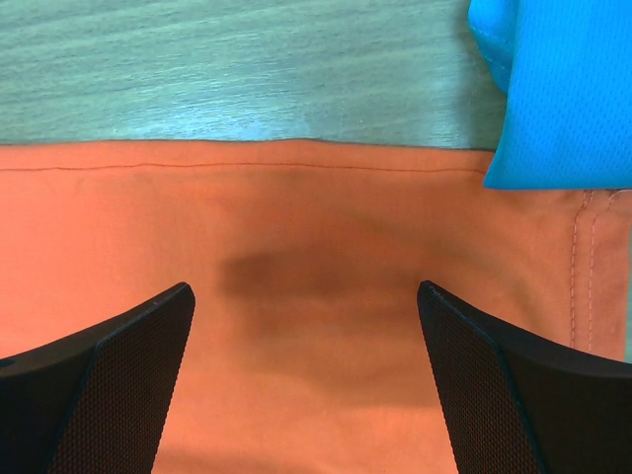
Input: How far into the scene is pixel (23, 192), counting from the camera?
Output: 173 millimeters.
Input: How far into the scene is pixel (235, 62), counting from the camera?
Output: 142 millimeters.
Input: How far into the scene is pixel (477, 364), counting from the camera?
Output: 93 millimeters.
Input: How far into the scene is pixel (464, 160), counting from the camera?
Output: 139 millimeters.
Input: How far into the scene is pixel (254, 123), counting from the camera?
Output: 148 millimeters.
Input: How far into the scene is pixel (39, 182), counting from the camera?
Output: 170 millimeters.
